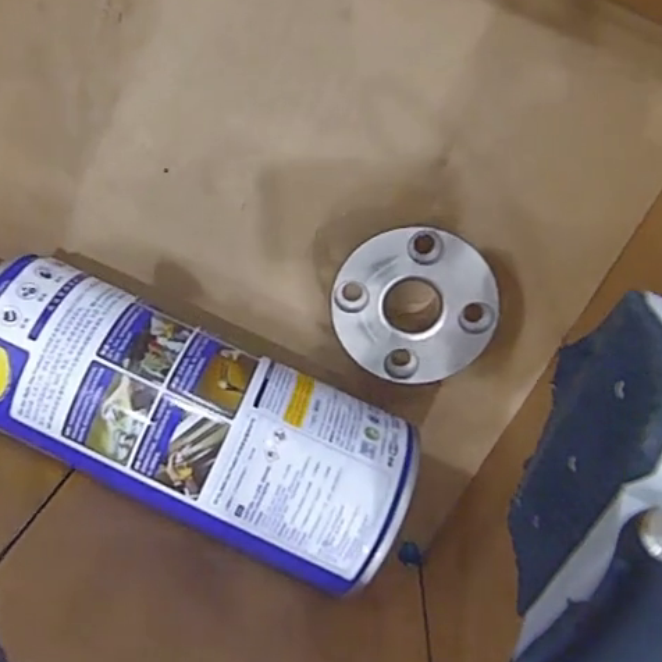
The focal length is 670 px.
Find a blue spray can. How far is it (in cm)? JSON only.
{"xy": [177, 419], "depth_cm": 21.2}
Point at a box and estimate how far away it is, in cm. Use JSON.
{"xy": [284, 38], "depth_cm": 23.6}
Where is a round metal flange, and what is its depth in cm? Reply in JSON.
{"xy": [412, 301], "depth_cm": 24.2}
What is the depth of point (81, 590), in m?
0.195
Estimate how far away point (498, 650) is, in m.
0.191
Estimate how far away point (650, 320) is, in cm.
8.8
